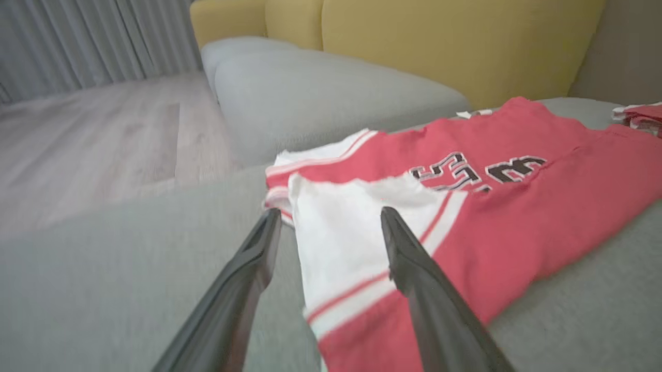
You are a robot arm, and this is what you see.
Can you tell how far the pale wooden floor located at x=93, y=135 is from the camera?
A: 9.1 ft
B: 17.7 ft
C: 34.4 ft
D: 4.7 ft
D
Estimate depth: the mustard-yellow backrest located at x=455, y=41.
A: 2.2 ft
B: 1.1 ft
A
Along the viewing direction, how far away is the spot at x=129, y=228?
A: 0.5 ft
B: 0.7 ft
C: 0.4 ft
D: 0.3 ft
B
